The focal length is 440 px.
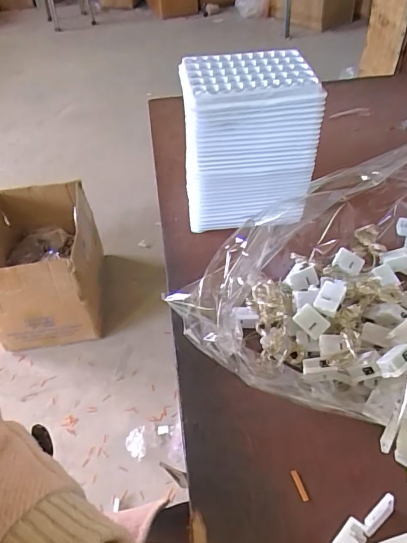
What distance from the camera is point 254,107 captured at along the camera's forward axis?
0.402 metres

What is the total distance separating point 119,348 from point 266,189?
89.1 centimetres

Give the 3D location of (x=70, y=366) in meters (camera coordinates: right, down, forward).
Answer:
(-0.373, 0.266, 1.227)

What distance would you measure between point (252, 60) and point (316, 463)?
377 millimetres

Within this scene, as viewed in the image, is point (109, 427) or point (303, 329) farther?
point (109, 427)

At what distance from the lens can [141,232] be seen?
5.401 ft

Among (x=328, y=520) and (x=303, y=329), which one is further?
(x=303, y=329)

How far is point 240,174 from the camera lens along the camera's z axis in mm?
455

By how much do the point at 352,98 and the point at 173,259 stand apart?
0.469 metres

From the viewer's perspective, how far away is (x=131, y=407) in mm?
1128

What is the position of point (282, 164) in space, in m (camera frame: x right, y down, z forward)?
(0.081, -0.110, 0.449)

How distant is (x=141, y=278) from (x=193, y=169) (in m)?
1.088

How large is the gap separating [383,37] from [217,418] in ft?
4.579

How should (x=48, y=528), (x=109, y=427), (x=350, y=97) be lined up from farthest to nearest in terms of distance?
(x=109, y=427)
(x=350, y=97)
(x=48, y=528)

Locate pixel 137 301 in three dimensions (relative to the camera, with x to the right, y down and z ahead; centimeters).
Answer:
(-22.1, 10.1, 146.8)

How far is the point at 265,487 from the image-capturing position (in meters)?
0.316

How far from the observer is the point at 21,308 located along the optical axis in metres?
1.138

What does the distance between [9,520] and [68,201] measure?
1.180 metres

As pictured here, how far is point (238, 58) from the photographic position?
439 millimetres

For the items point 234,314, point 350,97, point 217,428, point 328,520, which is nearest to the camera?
point 328,520

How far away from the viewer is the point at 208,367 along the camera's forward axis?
1.257ft

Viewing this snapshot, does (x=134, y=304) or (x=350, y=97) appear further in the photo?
(x=134, y=304)

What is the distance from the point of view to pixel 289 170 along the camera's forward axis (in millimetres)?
455
